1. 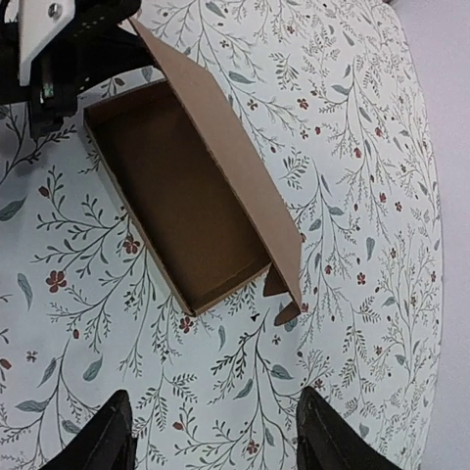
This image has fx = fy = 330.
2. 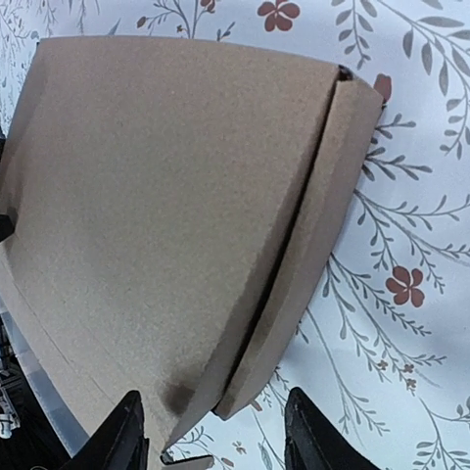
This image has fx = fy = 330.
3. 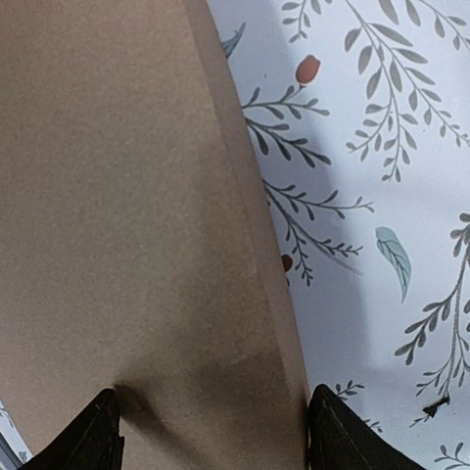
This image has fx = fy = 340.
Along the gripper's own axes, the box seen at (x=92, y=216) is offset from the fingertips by 3cm to the left, 6cm up and 1cm forward.
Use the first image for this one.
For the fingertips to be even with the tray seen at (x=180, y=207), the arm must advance 23cm.
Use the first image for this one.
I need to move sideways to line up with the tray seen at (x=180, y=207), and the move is 3cm to the left.
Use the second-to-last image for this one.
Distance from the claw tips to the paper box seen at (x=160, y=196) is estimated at 7cm.
